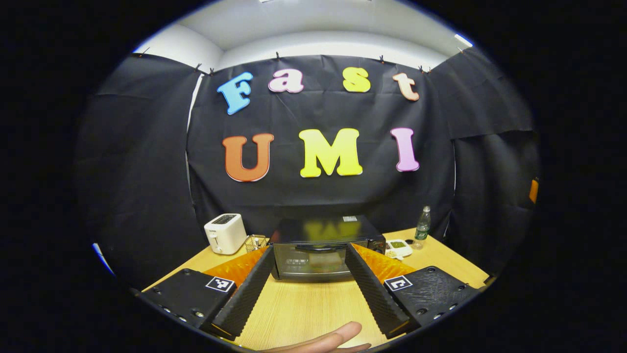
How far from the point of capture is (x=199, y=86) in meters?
0.698

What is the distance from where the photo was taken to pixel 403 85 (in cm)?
72.4

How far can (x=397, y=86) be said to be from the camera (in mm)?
741

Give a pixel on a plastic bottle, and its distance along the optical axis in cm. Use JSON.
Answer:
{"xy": [422, 224], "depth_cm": 46.5}

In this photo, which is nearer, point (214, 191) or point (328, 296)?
point (328, 296)

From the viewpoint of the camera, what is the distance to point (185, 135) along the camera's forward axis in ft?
2.244

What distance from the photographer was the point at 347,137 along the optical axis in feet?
2.637

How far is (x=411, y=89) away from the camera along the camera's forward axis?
0.716 m

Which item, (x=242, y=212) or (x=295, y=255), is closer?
(x=295, y=255)

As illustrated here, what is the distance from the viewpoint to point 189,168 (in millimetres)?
736

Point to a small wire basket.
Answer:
(255, 242)

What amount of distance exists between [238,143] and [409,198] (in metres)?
1.036

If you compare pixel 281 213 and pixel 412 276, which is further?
pixel 281 213

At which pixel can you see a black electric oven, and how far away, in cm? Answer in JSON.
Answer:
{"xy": [321, 247], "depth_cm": 35.2}

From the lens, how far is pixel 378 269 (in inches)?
3.45

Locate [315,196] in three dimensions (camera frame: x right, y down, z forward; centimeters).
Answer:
(2.2, 9.7, 79.1)

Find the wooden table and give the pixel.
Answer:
(303, 309)

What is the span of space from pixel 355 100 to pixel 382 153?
1.276 feet

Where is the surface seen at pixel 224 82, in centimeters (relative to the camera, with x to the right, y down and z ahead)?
(-60.4, -76.8, 75.3)

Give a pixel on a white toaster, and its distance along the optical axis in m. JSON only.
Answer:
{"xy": [225, 232], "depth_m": 0.503}

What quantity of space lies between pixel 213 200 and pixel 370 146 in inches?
38.01

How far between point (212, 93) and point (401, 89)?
49.51 inches
